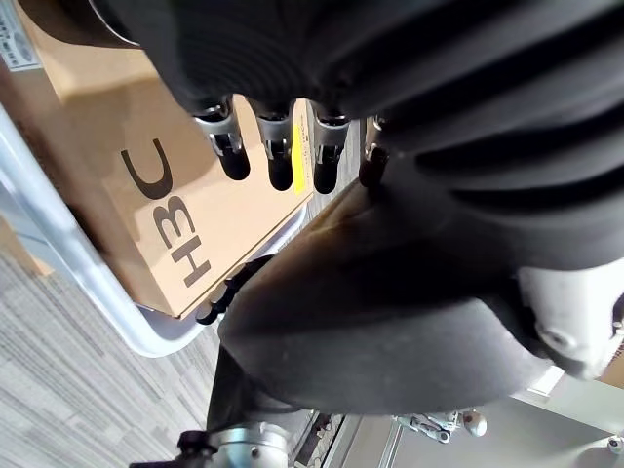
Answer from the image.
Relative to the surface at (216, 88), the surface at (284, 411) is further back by 5 inches.
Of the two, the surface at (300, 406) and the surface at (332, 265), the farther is the surface at (300, 406).
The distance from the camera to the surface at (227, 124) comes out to 5 inches.
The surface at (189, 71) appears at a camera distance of 3 inches.
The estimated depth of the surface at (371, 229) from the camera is 5 inches.
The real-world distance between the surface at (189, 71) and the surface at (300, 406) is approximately 6 inches.
